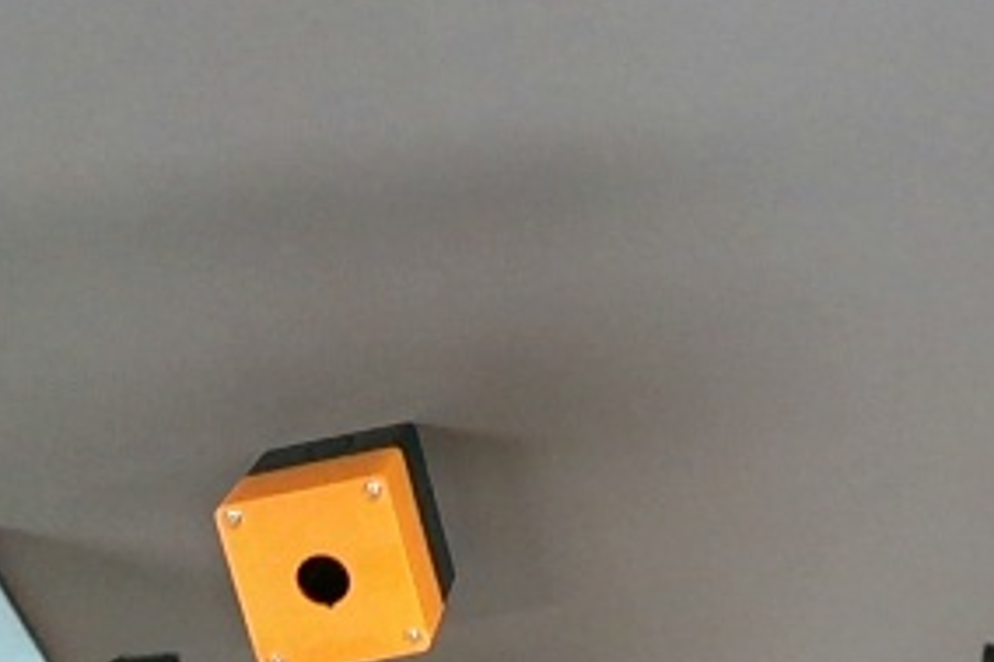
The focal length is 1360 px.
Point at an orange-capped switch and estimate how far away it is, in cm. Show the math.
Pixel: (341, 569)
Edge pixels: (235, 581), (438, 527)
Span in the image = √((438 − 235)² + (581 − 527)²) = 210 px
Physical span ≈ 8.4 cm
Distance from the camera = focal length × physical span ÷ span in the image = 1360 × 8.4 ÷ 210 = 54.4 cm
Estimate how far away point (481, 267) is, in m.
0.58
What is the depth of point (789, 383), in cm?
59.1
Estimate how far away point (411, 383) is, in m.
0.59
